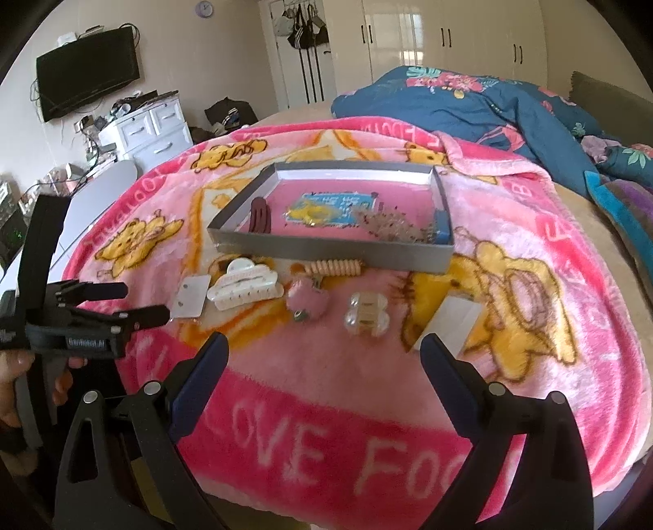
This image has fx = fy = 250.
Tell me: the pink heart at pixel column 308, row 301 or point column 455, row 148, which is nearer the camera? the pink heart at pixel column 308, row 301
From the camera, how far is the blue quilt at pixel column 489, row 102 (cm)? ~42.2 centimetres
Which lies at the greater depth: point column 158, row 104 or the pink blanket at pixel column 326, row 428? point column 158, row 104
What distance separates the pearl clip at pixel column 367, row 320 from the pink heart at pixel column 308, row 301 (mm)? ~55 millimetres
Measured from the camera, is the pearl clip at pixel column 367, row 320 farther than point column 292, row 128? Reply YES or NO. NO
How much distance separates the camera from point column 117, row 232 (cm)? ~42.6 centimetres
